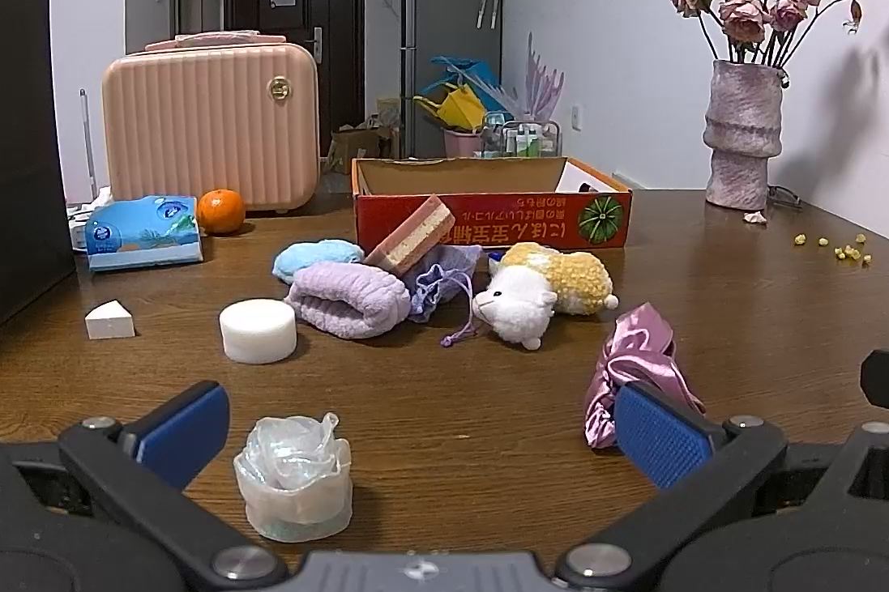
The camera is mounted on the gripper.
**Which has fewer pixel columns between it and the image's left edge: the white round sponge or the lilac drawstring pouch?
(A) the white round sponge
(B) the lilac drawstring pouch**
A

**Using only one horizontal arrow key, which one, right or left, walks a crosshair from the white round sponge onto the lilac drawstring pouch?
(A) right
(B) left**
A

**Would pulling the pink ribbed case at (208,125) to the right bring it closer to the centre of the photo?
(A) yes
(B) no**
A

